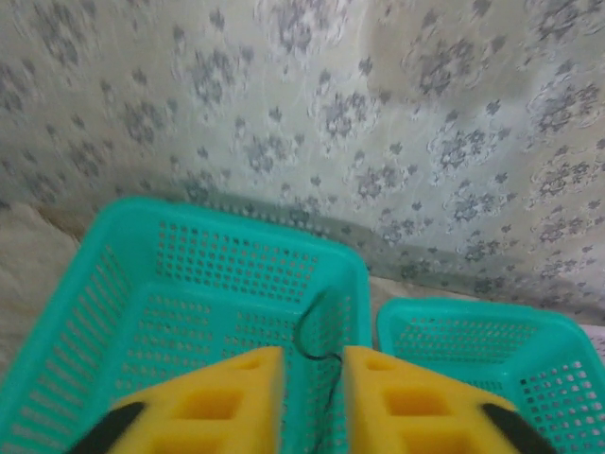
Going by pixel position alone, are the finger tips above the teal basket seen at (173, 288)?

No.

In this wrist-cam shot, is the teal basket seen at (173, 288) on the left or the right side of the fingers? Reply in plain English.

I'd say left.

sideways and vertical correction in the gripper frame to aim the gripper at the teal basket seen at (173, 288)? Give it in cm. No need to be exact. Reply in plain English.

Shift 15 cm left and 17 cm down.

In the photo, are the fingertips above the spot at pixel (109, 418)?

Yes.

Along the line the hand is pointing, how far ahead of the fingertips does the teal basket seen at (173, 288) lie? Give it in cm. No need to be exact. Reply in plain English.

Looks like 27 cm.

